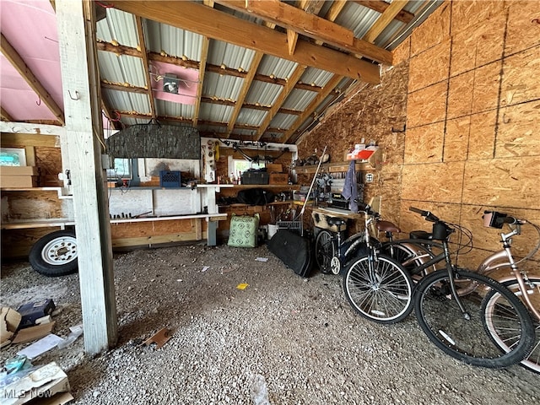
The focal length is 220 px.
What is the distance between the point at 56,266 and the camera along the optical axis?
3.23 metres

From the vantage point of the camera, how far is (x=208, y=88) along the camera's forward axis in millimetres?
3451

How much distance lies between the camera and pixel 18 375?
147cm

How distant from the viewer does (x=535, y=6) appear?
1956 mm

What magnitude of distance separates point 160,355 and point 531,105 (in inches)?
156

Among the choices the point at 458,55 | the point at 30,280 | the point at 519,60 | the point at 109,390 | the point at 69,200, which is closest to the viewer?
the point at 109,390

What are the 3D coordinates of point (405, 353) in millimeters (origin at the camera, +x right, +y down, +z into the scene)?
(1135, 1270, 1806)

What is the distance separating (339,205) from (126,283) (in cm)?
351

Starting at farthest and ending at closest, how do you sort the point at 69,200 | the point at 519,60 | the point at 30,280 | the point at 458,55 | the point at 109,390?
the point at 69,200, the point at 30,280, the point at 458,55, the point at 519,60, the point at 109,390

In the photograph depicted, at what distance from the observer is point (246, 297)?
2654mm

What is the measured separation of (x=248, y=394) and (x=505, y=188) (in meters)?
3.01

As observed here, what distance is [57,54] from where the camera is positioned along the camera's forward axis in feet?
8.23

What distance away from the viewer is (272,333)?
6.66ft

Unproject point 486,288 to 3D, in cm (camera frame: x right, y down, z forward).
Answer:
(247, 99, 246)

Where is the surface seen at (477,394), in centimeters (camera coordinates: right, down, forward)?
(142, 131, 147)

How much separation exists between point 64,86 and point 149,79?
68.1 inches

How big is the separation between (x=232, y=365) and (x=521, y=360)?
7.08ft

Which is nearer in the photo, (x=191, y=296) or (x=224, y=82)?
(x=191, y=296)

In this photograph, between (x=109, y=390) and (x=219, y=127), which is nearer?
(x=109, y=390)

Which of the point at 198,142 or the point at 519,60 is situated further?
the point at 198,142

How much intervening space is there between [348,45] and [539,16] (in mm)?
1642

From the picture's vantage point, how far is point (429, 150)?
110 inches

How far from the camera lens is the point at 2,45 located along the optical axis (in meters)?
2.19
